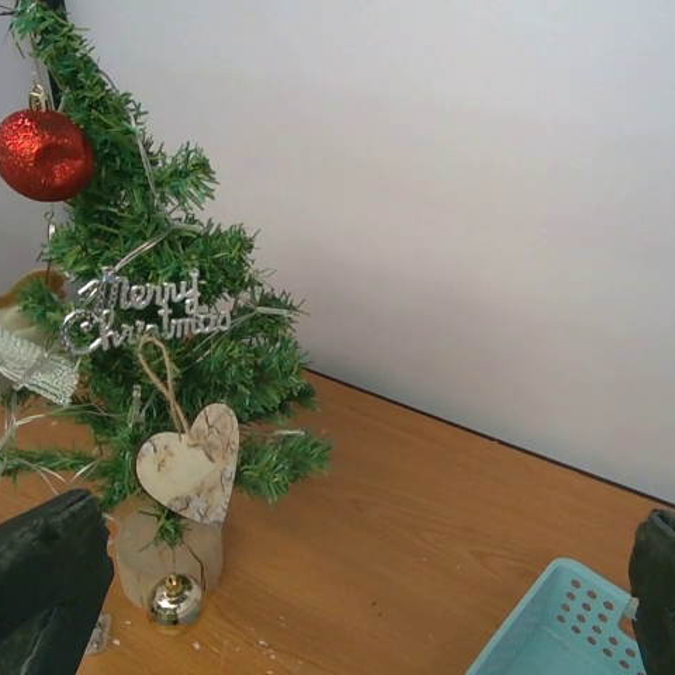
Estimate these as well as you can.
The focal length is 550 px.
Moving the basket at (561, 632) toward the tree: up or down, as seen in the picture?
Up
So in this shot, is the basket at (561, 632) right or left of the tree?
Right
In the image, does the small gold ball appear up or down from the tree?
Down
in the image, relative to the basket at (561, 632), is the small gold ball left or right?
Left
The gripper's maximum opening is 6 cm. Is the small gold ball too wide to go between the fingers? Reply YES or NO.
NO
